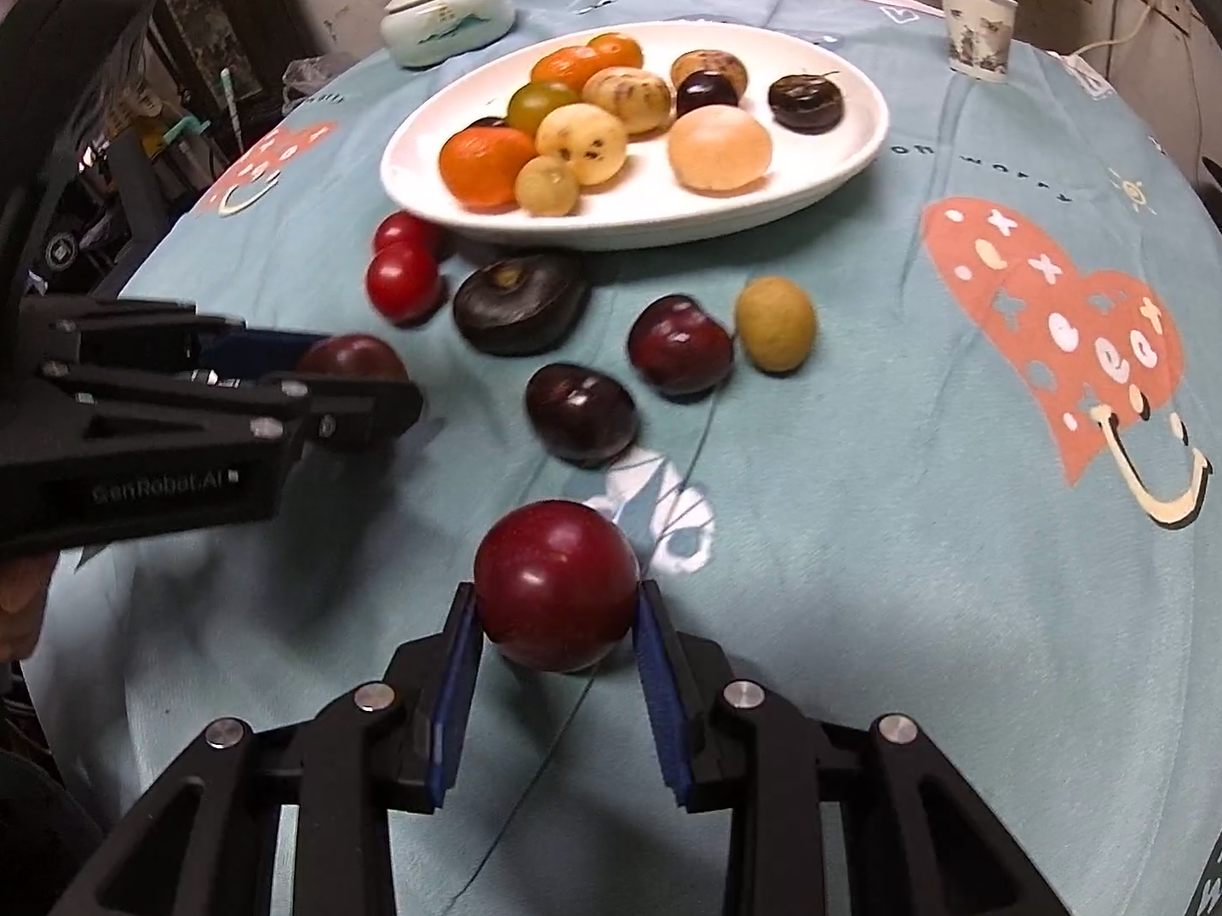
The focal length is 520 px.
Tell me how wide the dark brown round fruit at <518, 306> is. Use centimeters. 4.6
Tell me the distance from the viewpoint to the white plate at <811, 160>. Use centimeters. 18.9
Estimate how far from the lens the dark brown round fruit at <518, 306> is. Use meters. 0.167
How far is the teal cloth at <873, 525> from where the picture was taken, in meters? 0.125
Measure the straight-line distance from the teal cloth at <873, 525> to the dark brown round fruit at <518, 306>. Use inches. 5.1
